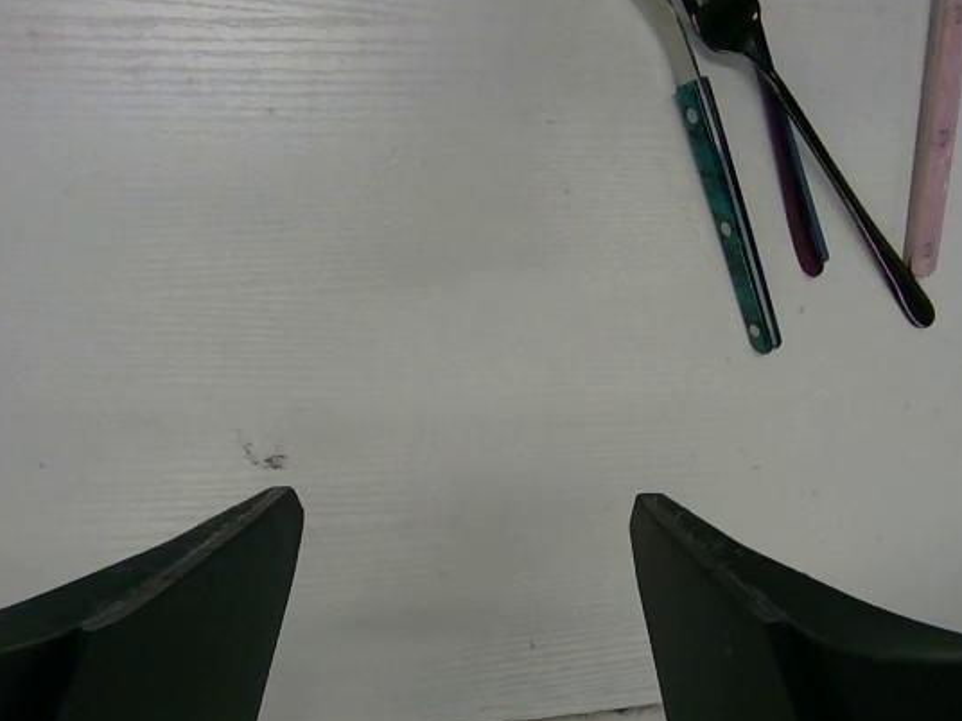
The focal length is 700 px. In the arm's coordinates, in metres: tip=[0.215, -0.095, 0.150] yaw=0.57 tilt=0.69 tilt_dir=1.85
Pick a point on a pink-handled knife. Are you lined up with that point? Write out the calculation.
Pink-handled knife: at (952, 18)
Going straight down, the gripper lands at: (401, 391)
Offset right in the image ≈ 0.223 m
Offset up in the image ≈ 0.147 m
Image right, in the arm's axes = (cos(yaw), sin(yaw)) = (cos(0.57), sin(0.57)) = (0.842, 0.540)
Image up, in the arm's axes = (-sin(yaw), cos(yaw)) = (-0.540, 0.842)
Move = offset right * image right + offset up * image up = 0.223 * (0.842, 0.540) + 0.147 * (-0.540, 0.842) = (0.108, 0.244) m
New position = tip + move = (0.215, -0.095) + (0.108, 0.244) = (0.323, 0.149) m
Length of the move = sqrt(0.108^2 + 0.244^2) = 0.267 m
Lined up (within 0.02 m)? 0.267 >= 0.02, so no
